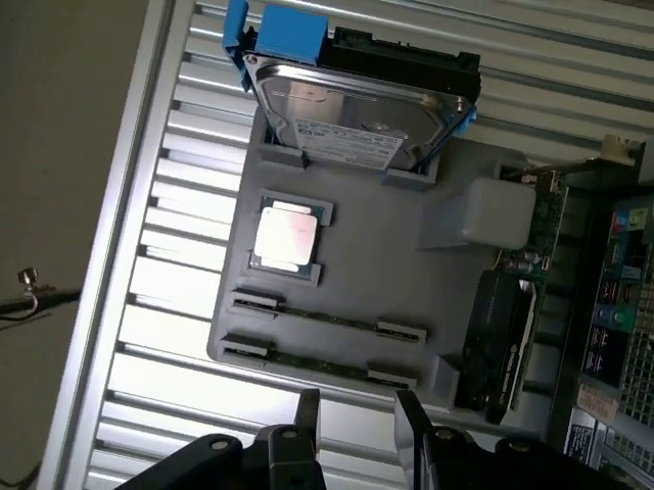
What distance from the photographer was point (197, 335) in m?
0.320

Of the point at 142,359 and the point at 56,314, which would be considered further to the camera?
the point at 56,314

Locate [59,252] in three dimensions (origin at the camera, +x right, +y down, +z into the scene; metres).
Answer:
(-0.832, 0.009, 1.244)

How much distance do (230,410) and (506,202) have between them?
0.259 m

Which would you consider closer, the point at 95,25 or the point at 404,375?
the point at 404,375

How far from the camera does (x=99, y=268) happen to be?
12.60 inches

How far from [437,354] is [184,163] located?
0.251 metres

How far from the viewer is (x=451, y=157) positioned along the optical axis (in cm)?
31.7

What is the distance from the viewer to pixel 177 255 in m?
0.324

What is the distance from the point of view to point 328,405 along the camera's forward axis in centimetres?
31.8

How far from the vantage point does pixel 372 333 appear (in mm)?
296

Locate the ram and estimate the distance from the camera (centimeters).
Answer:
(328, 317), 30.8 centimeters

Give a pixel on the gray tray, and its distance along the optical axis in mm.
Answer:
(409, 286), 311 mm

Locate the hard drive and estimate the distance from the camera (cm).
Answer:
(358,103), 18.2 cm

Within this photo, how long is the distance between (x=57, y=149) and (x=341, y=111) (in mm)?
1388

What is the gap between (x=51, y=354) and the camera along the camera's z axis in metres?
1.231

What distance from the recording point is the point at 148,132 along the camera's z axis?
0.324 metres

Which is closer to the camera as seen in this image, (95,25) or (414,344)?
(414,344)

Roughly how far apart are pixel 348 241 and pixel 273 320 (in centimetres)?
8.4

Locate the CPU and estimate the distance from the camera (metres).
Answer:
(283, 235), 0.299 metres

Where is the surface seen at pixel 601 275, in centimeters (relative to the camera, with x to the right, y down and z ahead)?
(20.8, 1.9, 30.0)

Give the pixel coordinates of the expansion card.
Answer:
(511,305)
